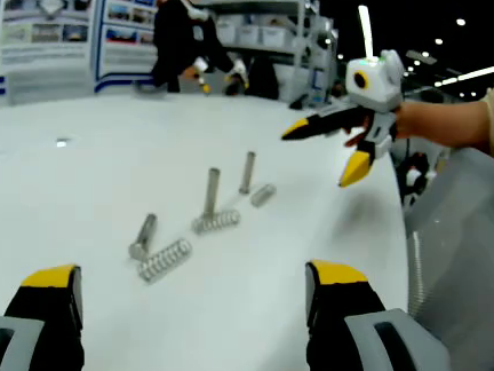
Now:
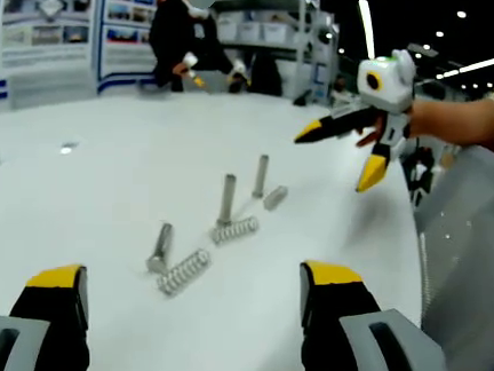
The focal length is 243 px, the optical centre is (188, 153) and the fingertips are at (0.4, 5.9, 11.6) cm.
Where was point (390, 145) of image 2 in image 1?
[375, 143]
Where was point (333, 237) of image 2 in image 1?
[319, 233]
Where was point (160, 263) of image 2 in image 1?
[142, 251]
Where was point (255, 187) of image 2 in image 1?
[242, 183]
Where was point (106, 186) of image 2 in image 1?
[97, 179]
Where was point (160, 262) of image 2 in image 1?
[142, 250]
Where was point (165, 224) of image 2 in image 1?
[149, 215]
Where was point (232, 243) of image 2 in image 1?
[213, 234]
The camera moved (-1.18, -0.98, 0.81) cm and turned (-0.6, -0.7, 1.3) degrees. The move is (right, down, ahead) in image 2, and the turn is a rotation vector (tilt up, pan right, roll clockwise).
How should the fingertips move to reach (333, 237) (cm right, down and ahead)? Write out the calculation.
Same point in image 1: (319, 233)
Lens distortion: too large to triangulate
Depth ≈ 23.1 cm
Right of the camera ≈ 16.6 cm
Down from the camera ≈ 9.6 cm
From the fingertips = (right, down, depth) − fingertips = (16.6, 9.6, 23.1) − (0.4, 5.9, 11.6) = (16.2, 3.7, 11.5) cm
Would the fingertips close on that exact spot? no
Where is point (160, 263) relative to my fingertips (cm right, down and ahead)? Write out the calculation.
Same point in image 1: (142, 251)
Lens distortion: too large to triangulate
Depth ≈ 18.4 cm
Right of the camera ≈ -2.3 cm
Down from the camera ≈ 9.0 cm
From the fingertips = (right, down, depth) − fingertips = (-2.3, 9.0, 18.4) − (0.4, 5.9, 11.6) = (-2.7, 3.1, 6.8) cm
Would the fingertips close on that exact spot? no
